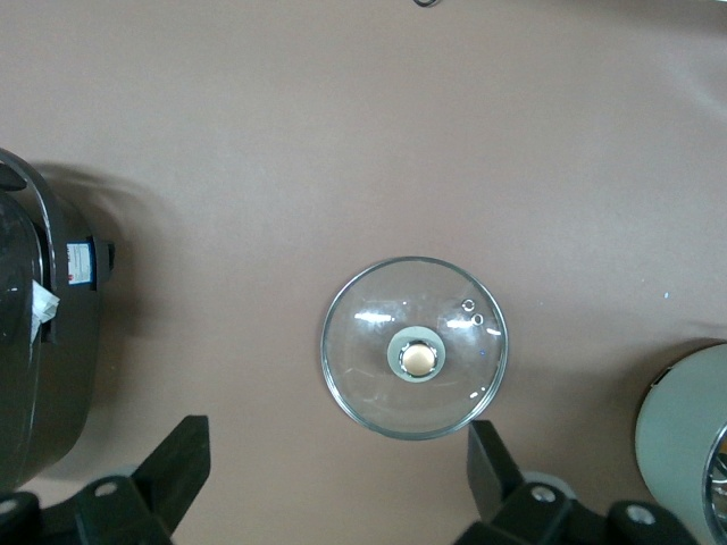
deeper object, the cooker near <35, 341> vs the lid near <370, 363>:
lid
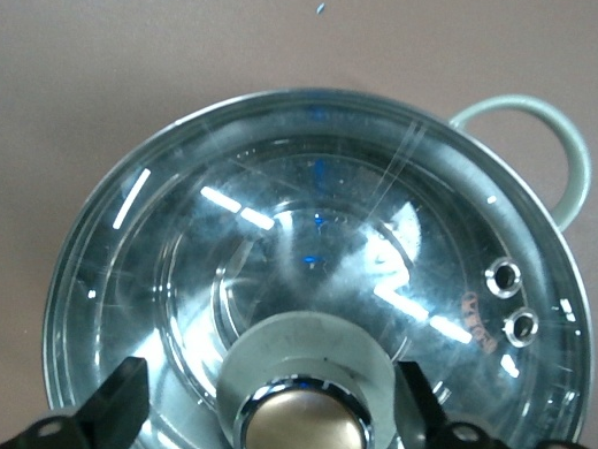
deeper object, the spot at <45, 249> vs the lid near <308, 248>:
spot at <45, 249>
